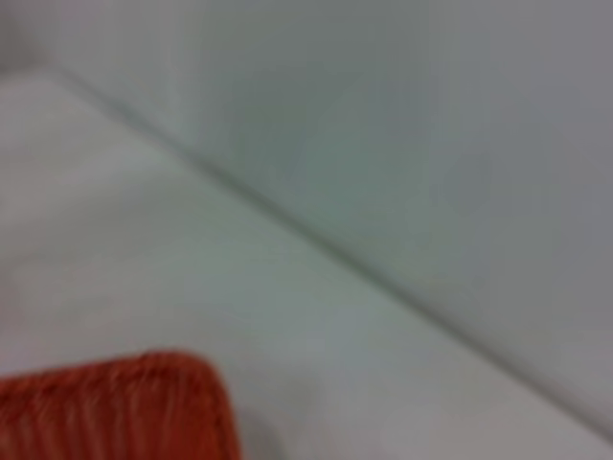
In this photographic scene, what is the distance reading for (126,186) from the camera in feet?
1.977

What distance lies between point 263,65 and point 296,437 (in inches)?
11.98

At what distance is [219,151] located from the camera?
2.018 ft

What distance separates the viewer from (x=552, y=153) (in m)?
0.352

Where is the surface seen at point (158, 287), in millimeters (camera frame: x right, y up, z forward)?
(-132, -47, 495)

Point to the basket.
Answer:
(115, 408)

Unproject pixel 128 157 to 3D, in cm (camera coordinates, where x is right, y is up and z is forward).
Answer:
(-20.3, 8.1, 64.3)

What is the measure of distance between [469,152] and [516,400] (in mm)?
189

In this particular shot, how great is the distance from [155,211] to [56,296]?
0.126 metres

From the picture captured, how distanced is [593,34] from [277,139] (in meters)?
0.295

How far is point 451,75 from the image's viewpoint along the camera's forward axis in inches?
14.61

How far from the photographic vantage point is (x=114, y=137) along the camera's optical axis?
0.674 m

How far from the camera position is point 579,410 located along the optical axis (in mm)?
436

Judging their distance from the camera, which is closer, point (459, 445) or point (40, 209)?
point (459, 445)

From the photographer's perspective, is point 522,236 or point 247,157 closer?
point 522,236

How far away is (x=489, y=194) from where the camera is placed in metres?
0.402

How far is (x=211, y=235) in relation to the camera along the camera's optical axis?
0.545 metres
